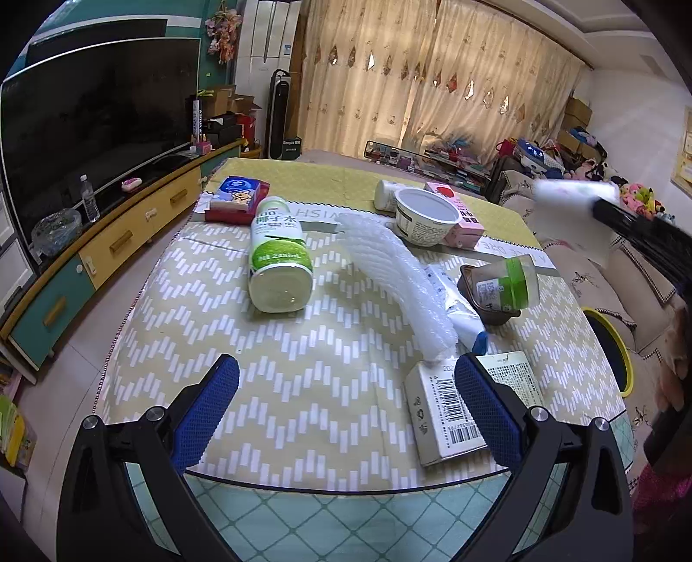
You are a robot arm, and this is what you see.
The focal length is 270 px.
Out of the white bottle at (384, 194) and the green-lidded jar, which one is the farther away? white bottle
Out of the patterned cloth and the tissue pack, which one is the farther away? tissue pack
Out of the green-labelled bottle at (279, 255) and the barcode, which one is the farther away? green-labelled bottle
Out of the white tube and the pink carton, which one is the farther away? pink carton
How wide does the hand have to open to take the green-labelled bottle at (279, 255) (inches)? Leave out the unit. 1.9
